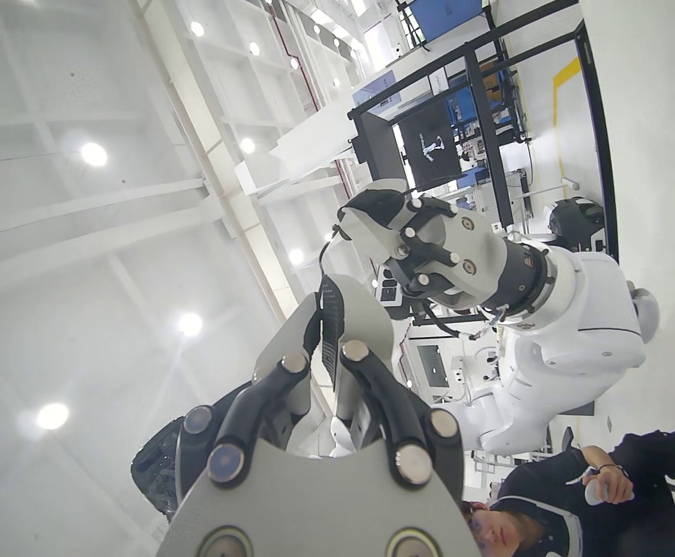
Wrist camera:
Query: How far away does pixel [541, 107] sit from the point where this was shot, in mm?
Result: Around 2221 mm
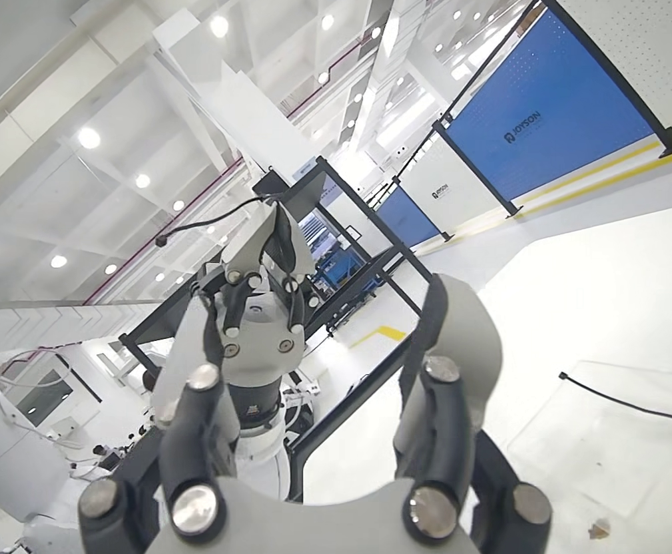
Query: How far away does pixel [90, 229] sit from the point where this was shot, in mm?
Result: Around 3547 mm
